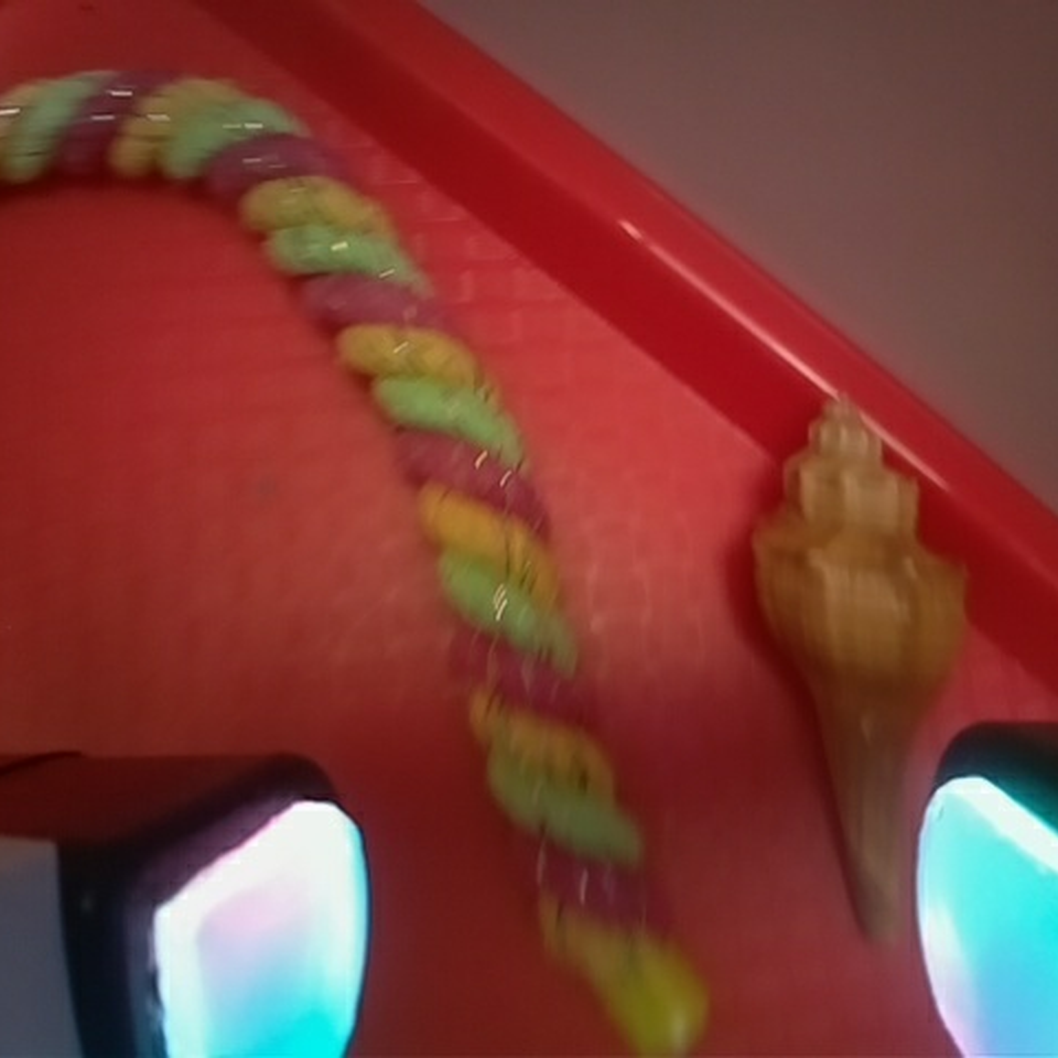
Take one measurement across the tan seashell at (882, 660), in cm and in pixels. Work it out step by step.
True size ≈ 2.5 cm
Endpoints: (805, 685), (963, 635)
Size in the image = √((963 − 805)² + (685 − 635)²) = 166 px
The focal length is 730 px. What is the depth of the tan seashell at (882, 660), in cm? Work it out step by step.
Distance = focal length × true size / size in the image = 730 × 2.5 / 166 = 11.0 cm
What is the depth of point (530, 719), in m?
0.106
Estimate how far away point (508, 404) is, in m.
0.129
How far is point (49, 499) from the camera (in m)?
0.116
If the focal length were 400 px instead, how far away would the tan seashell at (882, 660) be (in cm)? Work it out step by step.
Distance = focal length × true size / size in the image = 400 × 2.5 / 166 = 6.0 cm
